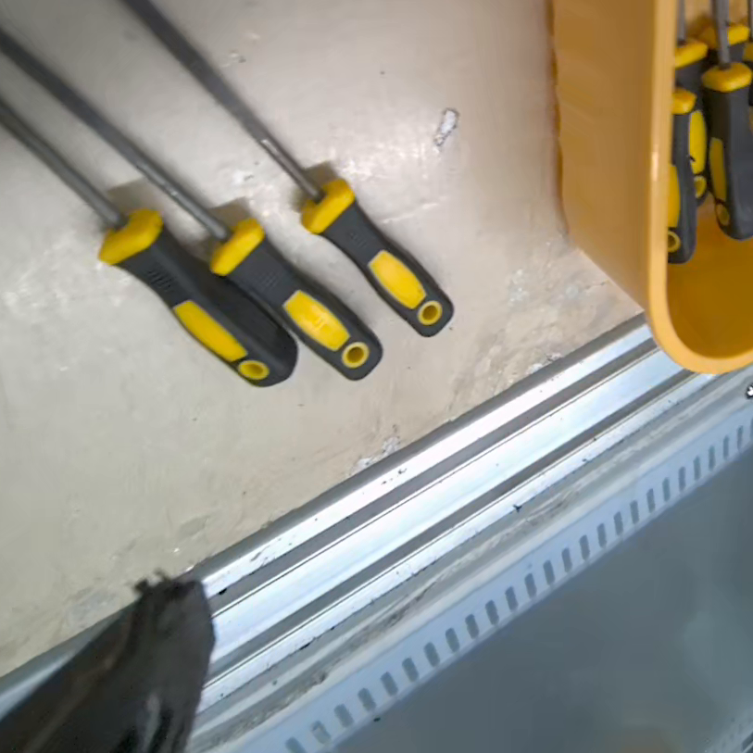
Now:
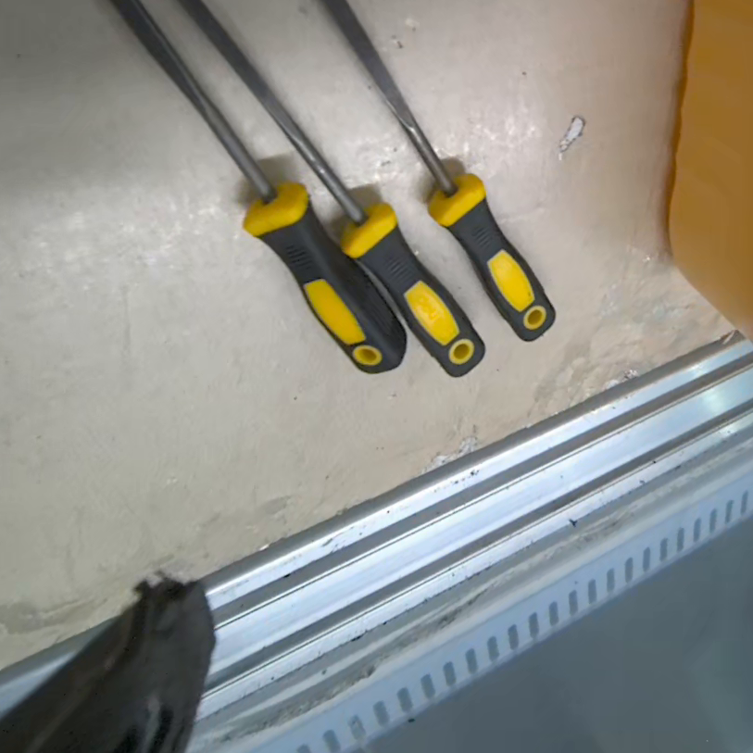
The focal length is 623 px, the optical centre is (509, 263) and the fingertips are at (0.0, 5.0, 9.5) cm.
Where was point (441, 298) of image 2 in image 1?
[324, 305]
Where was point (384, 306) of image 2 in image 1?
[266, 318]
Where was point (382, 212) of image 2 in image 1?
[248, 227]
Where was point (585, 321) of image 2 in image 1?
[493, 310]
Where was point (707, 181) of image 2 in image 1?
[585, 160]
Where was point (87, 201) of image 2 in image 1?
out of view
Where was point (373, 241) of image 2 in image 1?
[241, 256]
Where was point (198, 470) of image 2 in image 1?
[104, 501]
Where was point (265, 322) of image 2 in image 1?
[147, 348]
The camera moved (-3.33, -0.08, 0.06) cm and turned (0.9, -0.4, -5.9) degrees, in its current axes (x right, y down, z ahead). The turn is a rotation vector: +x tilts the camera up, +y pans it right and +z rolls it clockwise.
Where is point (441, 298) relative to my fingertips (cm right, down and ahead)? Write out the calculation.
Match in image 1: (324, 305)
Lens distortion: small
Corrected for the turn = (324, 305) rotated by (-0.9, 0.4, 5.9) degrees = (325, 296)
Shift in x = 325 - 441 = -116 px
Pixels from centre = 325 - 509 = -184 px
Depth = (focal length * move right - pixels from centre * move ahead) / shift = (623 * (-3.33) - (-184) * 0.06) / (-116) = (-2074.59 - (-11.04)) / (-116) = -2063.55 / (-116) = 17.8 cm
Right of the camera = (x - centre x) * depth / focal length = (441 - 509) * 17.8 / 623 = -1.9 cm
Down from the camera = (y - centre y) * depth / focal length = (298 - 263) * 17.8 / 623 = 1.0 cm
From the fingertips = (right, down, depth) - fingertips = (-1.9, 1.0, 17.8) - (0.0, 5.0, 9.5) = (-1.9, -4.0, 8.3) cm
If I closed now, would that point be between the fingertips? no
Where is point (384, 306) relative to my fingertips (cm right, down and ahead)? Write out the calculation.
Match in image 1: (266, 318)
Lens distortion: small
Corrected for the turn = (266, 318) rotated by (-0.9, 0.4, 5.9) degrees = (266, 303)
Shift in x = 266 - 384 = -118 px
Pixels from centre = 266 - 509 = -243 px
Depth = (focal length * move right - pixels from centre * move ahead) / shift = (623 * (-3.33) - (-243) * 0.06) / (-118) = (-2074.59 - (-14.58)) / (-118) = -2060.01 / (-118) = 17.5 cm
Right of the camera = (x - centre x) * depth / focal length = (384 - 509) * 17.5 / 623 = -3.5 cm
Down from the camera = (y - centre y) * depth / focal length = (306 - 263) * 17.5 / 623 = 1.2 cm
From the fingertips = (right, down, depth) - fingertips = (-3.5, 1.2, 17.5) - (0.0, 5.0, 9.5) = (-3.5, -3.8, 8.0) cm
If I closed now, would that point be between the fingertips? no
